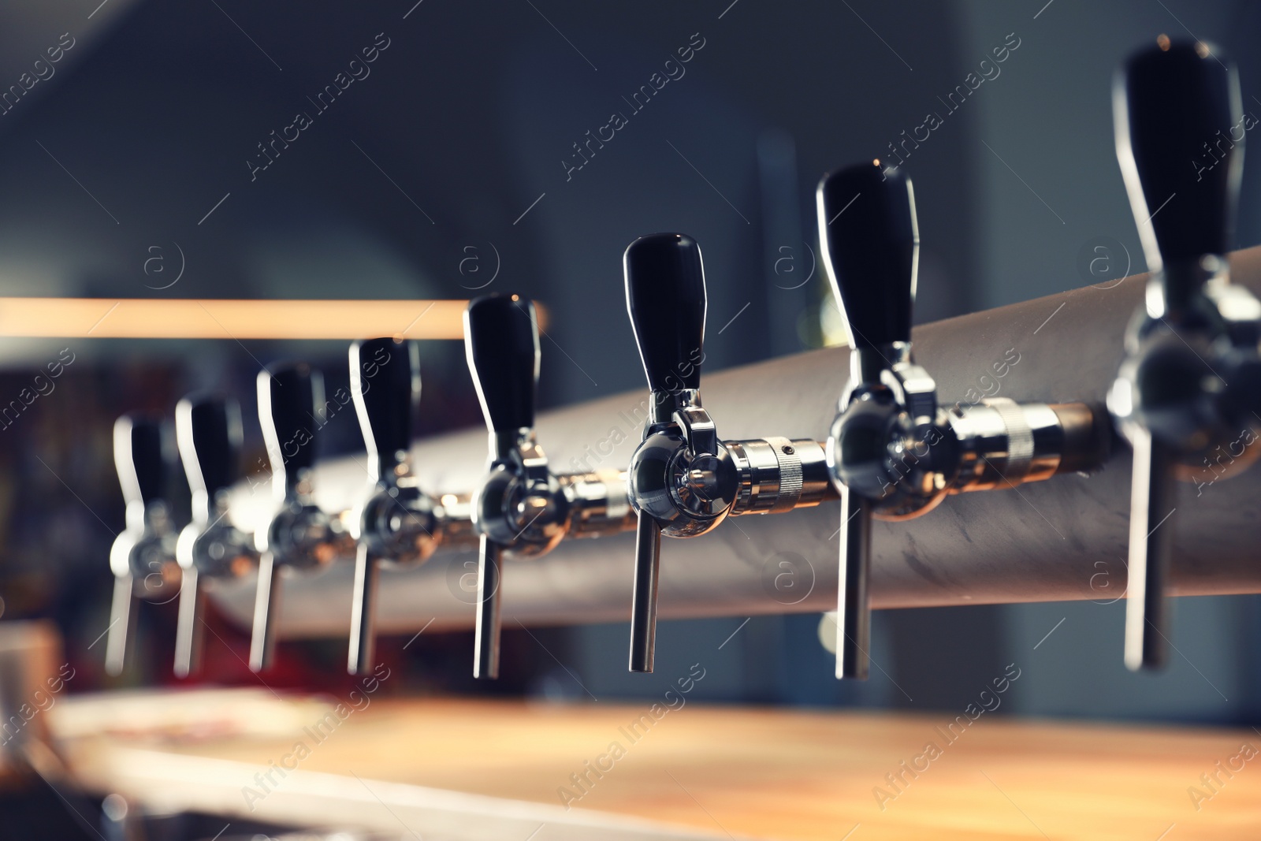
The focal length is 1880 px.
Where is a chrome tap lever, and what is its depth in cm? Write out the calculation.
Location: (876, 378)
Opposite edges: (861, 677), (876, 163)
Apparent size = √((876 − 861)² + (677 − 163)²) = 514 px
True size ≈ 18.8 cm
Distance = focal length × true size ÷ apparent size = 1880 × 18.8 ÷ 514 = 68.8 cm
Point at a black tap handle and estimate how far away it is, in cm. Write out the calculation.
Location: (1181, 149)
Opposite edges: (1176, 43), (1185, 292)
Apparent size = √((1185 − 1176)² + (292 − 43)²) = 249 px
True size ≈ 7.6 cm
Distance = focal length × true size ÷ apparent size = 1880 × 7.6 ÷ 249 = 57.4 cm
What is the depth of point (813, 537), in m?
0.85
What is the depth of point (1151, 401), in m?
0.56
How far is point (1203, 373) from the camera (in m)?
0.55
